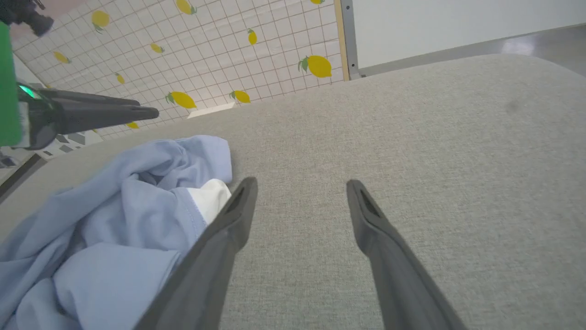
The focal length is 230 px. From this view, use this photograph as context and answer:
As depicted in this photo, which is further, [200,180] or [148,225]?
[200,180]

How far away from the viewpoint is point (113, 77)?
2.977 feet

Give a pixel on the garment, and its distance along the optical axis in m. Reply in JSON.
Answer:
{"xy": [115, 206], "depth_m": 0.207}

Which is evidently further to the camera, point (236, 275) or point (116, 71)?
point (116, 71)

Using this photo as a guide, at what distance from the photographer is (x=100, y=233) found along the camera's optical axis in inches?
7.54

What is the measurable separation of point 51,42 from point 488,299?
136.4 centimetres

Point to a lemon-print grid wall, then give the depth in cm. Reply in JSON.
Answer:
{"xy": [206, 51], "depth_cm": 82.3}

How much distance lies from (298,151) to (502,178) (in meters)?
0.20

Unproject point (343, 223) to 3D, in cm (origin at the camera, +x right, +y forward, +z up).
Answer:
(4.3, 19.4, -5.1)

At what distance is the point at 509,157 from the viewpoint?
0.20 metres

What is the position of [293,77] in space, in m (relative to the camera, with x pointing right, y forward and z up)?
(0.001, 0.879, 0.339)

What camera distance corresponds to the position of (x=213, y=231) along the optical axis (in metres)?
0.08

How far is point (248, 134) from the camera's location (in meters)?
0.33

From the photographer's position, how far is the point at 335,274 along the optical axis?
0.17 meters

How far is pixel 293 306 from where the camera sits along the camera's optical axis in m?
0.16

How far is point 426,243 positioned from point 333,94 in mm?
262

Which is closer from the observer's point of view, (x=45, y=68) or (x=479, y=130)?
(x=479, y=130)

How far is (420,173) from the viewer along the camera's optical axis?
0.693ft

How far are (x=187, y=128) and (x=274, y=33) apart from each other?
54.5 cm
